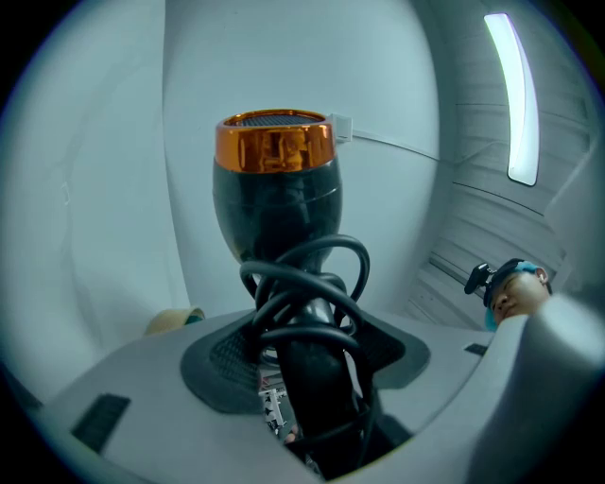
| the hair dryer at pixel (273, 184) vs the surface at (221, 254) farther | surface at (221, 254) |
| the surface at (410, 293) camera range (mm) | 1408 |
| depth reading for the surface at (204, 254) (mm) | 474 |
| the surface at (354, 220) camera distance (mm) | 649 |
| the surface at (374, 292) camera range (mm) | 1025 |
